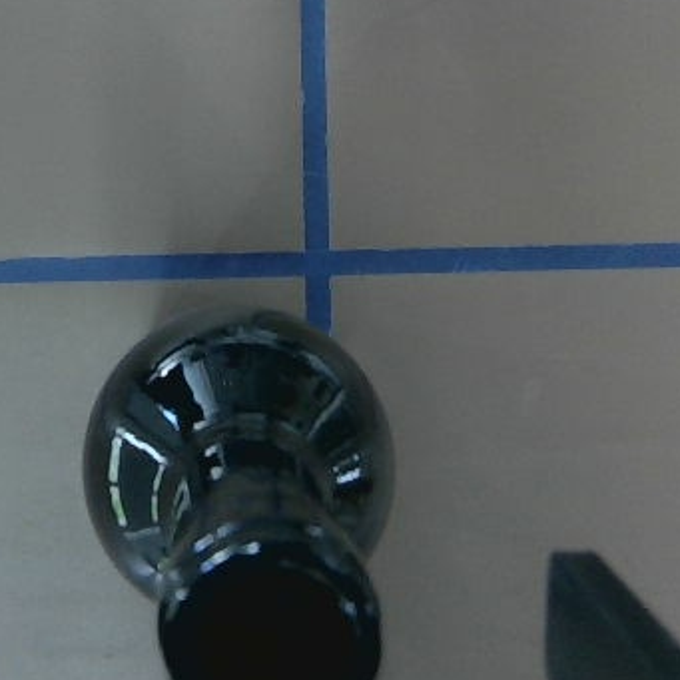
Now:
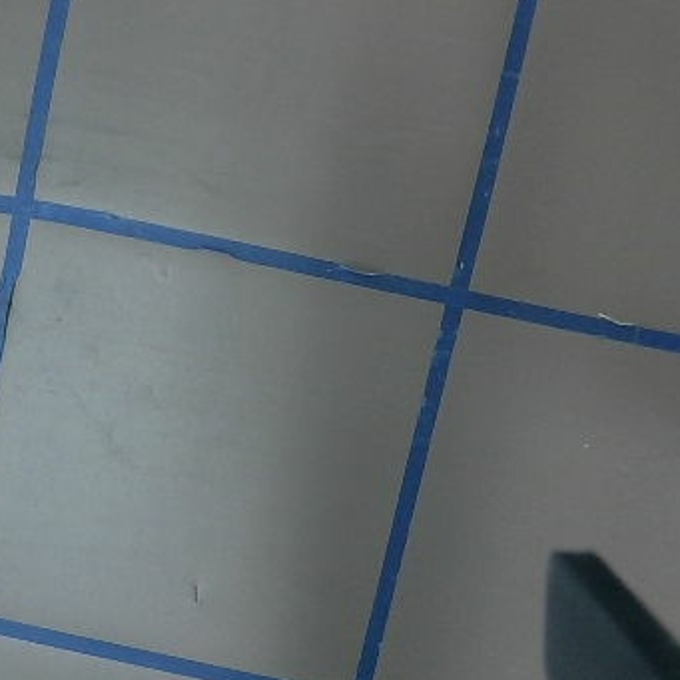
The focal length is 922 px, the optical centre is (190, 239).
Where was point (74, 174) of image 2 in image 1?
out of view
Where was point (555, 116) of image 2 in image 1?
out of view
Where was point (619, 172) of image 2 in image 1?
out of view
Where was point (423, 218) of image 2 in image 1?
out of view
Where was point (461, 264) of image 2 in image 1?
out of view
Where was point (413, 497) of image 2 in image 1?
out of view
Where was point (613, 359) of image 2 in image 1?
out of view
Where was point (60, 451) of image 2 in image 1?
out of view
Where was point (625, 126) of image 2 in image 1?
out of view
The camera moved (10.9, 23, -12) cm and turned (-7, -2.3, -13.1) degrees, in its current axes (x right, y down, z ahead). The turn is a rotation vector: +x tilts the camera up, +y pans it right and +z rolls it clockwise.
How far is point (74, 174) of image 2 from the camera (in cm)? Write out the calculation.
In image 1: out of view, so can't triangulate
Estimated depth ≈ 50.0 cm
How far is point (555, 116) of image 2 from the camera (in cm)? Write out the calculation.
In image 1: out of view, so can't triangulate
Estimated depth ≈ 48.8 cm
